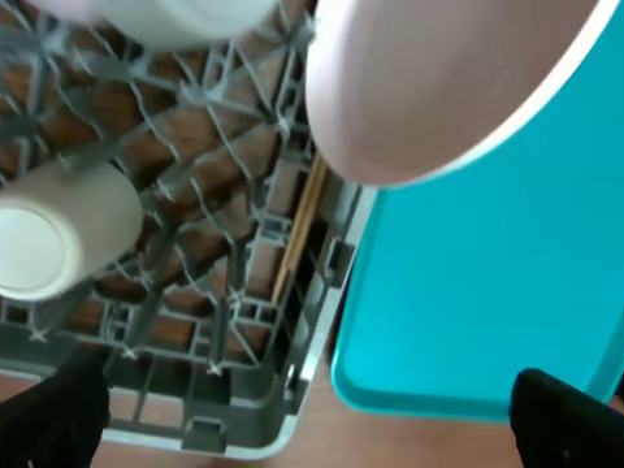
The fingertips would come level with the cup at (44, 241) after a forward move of 11.2 cm.
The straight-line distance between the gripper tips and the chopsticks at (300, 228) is 22.7 cm.
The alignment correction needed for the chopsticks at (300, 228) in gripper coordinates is 0.8 cm left and 6.3 cm down.
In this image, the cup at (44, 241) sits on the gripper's left.
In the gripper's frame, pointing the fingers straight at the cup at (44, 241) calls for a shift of 13.0 cm left and 2.1 cm down.
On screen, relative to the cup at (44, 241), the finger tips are lower.
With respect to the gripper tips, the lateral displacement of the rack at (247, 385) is 5.2 cm left.
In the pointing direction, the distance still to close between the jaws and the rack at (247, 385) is 18.2 cm.
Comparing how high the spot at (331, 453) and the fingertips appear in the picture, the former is lower.
